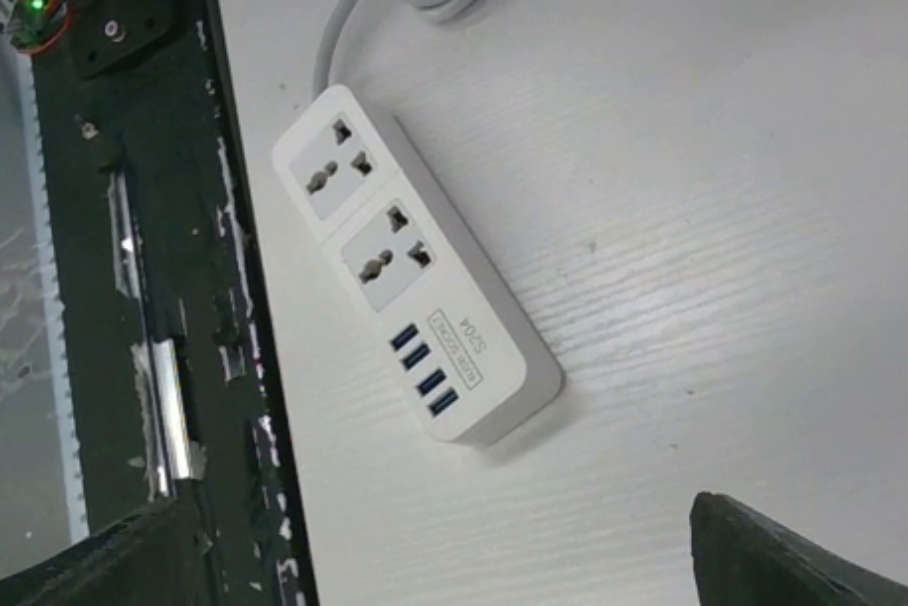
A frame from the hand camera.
Question: How wide does the white power strip measure? Give it in centimetres. Reply in plain English.
Answer: The real width of the white power strip is roughly 5.2 cm.

Question: Checking: how far is the white power strip from my camera right now? Give it in centimetres. Reply in plain English.
Answer: The white power strip is at a depth of 31.8 cm.

